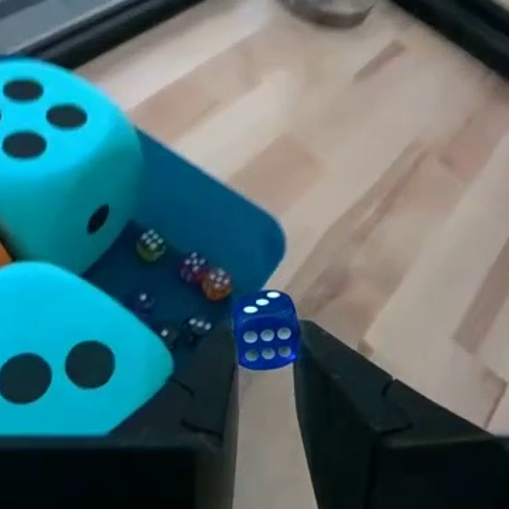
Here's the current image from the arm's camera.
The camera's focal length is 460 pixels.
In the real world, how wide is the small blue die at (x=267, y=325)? The breadth of the small blue die at (x=267, y=325) is about 0.014 metres.
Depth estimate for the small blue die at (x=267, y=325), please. The photo places the small blue die at (x=267, y=325) at a depth of 0.098 metres.
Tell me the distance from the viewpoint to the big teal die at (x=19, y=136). Seen from the camera, the big teal die at (x=19, y=136) lies at a depth of 0.191 metres.
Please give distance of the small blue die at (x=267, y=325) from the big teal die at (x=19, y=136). The distance from the small blue die at (x=267, y=325) to the big teal die at (x=19, y=136) is 0.149 metres.
